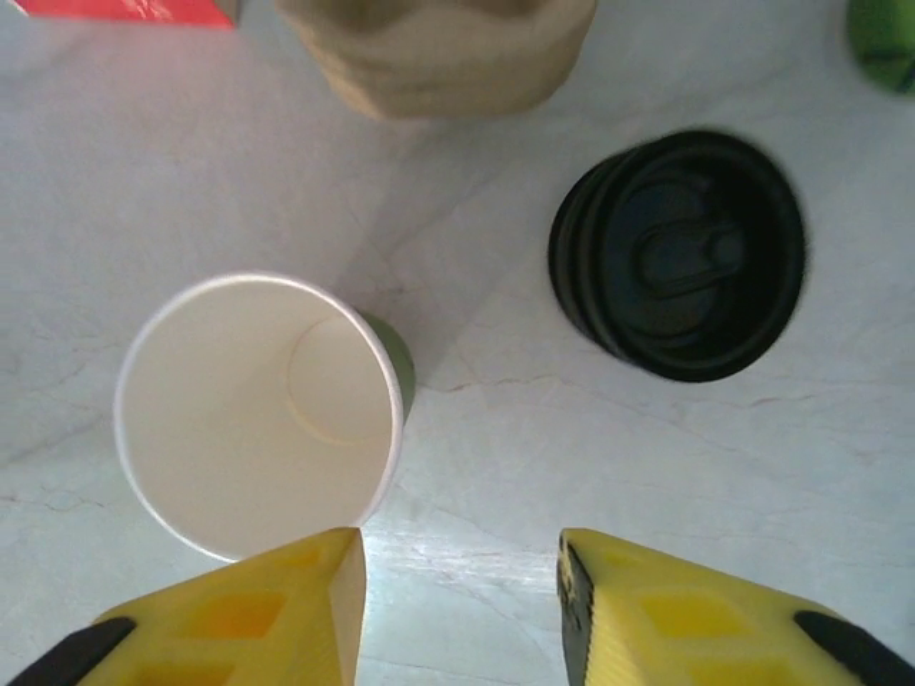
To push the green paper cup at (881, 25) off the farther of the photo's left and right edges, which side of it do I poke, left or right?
right

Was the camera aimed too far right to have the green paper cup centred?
no

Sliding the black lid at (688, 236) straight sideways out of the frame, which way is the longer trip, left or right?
left

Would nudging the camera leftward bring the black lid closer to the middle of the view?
no

